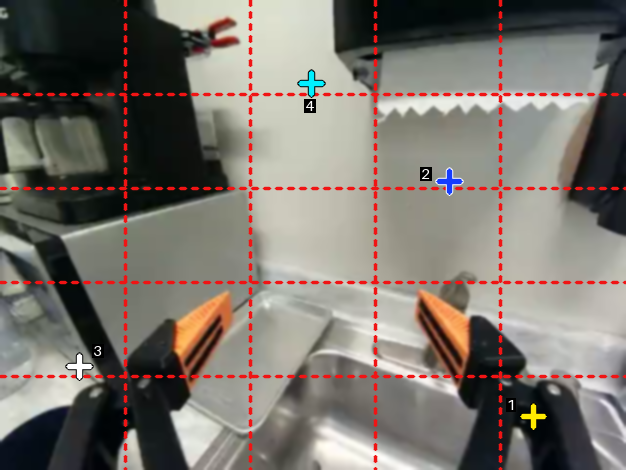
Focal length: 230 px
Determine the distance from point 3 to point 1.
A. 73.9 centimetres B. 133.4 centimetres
A
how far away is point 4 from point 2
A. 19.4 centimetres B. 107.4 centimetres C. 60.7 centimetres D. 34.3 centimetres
D
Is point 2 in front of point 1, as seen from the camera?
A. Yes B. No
B
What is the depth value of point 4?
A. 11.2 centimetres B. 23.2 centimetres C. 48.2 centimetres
C
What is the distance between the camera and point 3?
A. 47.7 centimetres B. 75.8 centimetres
A
